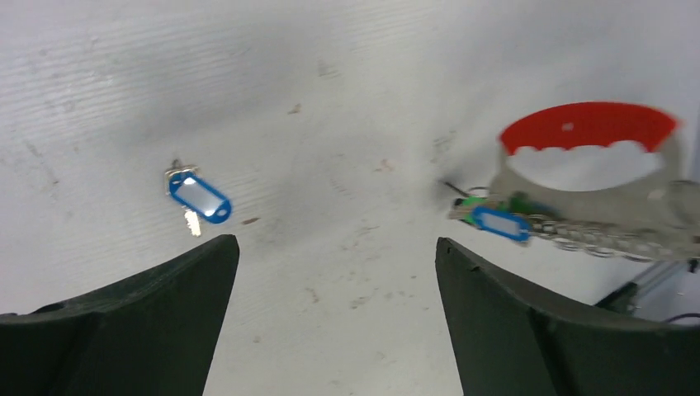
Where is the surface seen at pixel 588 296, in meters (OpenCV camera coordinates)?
(0.383, 0.150, 0.562)

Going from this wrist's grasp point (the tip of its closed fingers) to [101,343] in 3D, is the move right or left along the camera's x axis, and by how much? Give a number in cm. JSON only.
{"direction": "left", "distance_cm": 4.3}

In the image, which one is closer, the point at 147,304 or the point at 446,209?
the point at 147,304

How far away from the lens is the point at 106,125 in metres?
0.220

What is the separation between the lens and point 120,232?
0.787ft

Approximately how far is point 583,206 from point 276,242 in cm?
21.7

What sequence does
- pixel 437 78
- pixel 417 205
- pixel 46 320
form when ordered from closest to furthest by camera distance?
pixel 46 320, pixel 437 78, pixel 417 205

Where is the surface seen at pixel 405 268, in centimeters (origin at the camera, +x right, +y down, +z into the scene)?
(5.9, 6.8, 36.7)

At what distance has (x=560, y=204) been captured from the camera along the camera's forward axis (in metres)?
0.220

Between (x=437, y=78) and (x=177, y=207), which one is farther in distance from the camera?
(x=437, y=78)

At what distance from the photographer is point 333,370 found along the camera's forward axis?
36.3 centimetres

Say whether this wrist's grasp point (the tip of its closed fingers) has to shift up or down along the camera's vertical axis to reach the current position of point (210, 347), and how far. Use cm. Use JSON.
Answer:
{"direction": "down", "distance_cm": 3.3}

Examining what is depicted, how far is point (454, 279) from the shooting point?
0.122 meters

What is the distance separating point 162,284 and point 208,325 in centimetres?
3.5

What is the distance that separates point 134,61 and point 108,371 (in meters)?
0.207

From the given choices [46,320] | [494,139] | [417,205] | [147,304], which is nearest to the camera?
[46,320]

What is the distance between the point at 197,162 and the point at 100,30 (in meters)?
0.094

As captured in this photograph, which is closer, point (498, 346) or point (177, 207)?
point (498, 346)

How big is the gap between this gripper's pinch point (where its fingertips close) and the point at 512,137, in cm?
15.1

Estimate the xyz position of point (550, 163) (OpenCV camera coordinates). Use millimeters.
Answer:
(243, -47, 426)

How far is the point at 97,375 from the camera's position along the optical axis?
68mm

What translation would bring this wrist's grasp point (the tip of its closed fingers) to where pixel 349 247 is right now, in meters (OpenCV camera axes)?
(0.007, 0.025, 0.179)

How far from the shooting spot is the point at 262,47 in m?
0.248

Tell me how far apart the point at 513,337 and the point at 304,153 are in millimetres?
228

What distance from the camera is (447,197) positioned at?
366 mm

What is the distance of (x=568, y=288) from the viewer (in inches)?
20.77

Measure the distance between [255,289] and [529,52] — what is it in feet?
1.155
